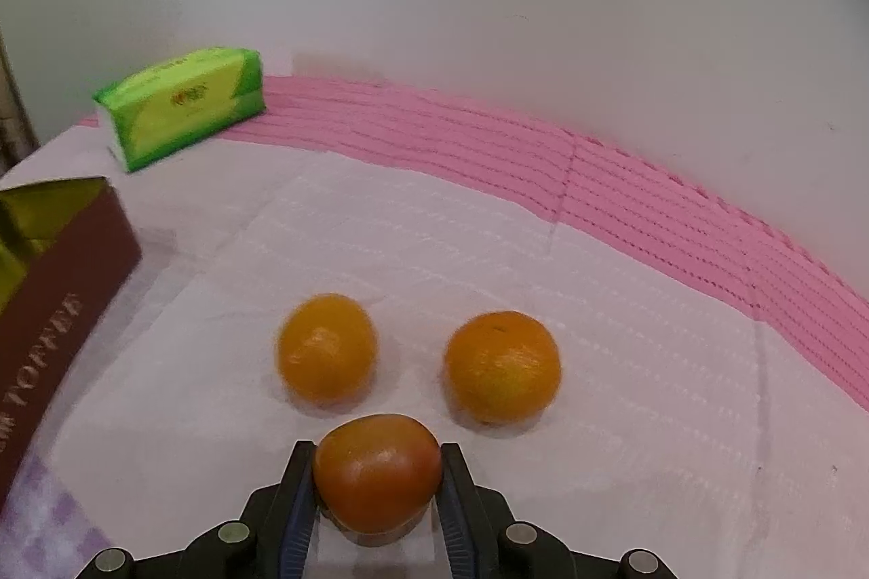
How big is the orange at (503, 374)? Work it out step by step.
Physical size ~ 3.7 cm
Edges: (493, 312), (511, 421)
Apparent size = sqrt((511 - 493)**2 + (421 - 312)**2) = 110 px
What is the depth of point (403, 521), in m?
0.103
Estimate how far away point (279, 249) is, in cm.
20.2
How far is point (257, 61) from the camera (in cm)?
27.7
